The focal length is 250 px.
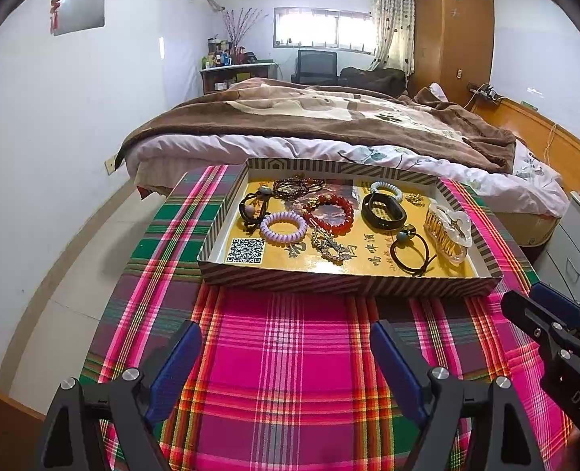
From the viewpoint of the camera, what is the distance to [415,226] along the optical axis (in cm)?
30.4

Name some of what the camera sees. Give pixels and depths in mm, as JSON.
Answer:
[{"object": "striped tray", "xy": [330, 283], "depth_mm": 210}]

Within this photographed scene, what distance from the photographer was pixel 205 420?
133 millimetres

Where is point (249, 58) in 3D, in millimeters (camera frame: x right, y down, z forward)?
(-428, -1963, 2162)

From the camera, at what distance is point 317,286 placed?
0.214 m

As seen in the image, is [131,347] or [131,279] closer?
[131,347]

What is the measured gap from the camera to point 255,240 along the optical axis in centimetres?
27.8

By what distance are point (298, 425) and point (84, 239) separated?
1.431m

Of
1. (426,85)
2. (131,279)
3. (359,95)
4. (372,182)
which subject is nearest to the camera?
(131,279)

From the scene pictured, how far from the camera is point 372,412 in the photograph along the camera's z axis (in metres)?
0.140

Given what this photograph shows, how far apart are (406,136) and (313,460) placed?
1.004 meters

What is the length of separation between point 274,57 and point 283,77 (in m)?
0.272

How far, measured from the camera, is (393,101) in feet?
5.389

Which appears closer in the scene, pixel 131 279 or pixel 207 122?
pixel 131 279

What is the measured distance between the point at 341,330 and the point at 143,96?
75.36 inches

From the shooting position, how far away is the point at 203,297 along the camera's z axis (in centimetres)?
22.0

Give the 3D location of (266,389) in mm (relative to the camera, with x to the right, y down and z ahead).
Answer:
(-18, 114, 156)

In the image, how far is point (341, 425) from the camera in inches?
5.28
